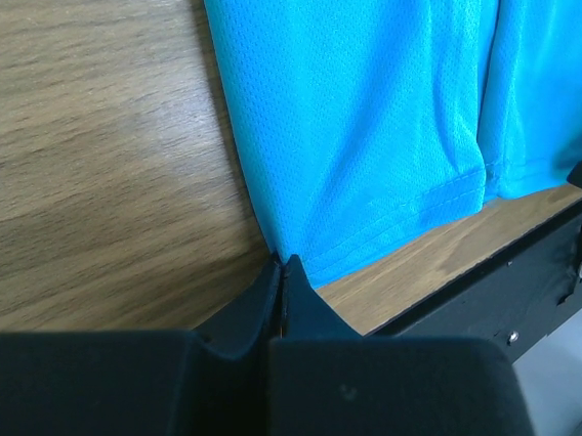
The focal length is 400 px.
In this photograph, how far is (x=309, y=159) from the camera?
134mm

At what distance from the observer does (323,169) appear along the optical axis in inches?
5.49

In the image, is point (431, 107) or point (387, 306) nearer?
point (431, 107)

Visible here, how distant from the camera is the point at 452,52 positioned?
0.494ft

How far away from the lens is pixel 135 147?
10.9cm

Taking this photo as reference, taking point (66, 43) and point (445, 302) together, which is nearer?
point (66, 43)

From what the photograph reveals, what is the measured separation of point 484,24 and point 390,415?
177mm

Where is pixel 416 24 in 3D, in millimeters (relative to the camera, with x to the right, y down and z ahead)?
(44, -68, 137)

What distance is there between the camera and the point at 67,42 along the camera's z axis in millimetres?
92

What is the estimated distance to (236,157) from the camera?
0.126 m

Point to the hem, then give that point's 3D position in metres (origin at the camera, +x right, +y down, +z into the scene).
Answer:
(418, 215), at (0.056, -0.001, 0.174)

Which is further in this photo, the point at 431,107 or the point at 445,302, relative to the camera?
the point at 445,302

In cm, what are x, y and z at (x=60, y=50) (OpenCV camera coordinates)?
(-5.3, -3.8, 9.2)

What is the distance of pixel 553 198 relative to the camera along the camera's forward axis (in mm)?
267

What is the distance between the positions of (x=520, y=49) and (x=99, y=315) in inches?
7.70

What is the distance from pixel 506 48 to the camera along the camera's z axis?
16.7 centimetres

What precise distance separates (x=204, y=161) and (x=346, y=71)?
56 millimetres

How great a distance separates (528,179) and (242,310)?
0.190m
